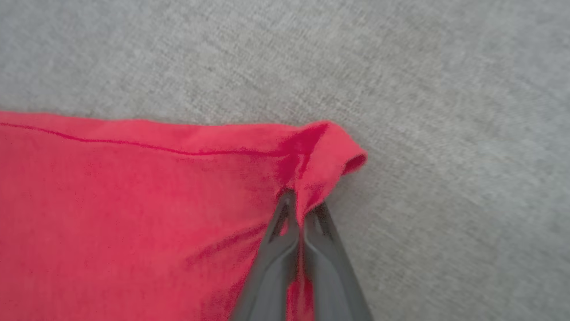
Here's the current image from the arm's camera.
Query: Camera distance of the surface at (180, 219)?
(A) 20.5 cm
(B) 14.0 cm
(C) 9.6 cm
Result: C
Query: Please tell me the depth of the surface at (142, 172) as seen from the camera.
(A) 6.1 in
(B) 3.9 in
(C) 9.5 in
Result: B
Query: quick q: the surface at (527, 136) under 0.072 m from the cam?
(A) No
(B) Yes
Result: A
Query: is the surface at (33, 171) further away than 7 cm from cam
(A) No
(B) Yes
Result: B
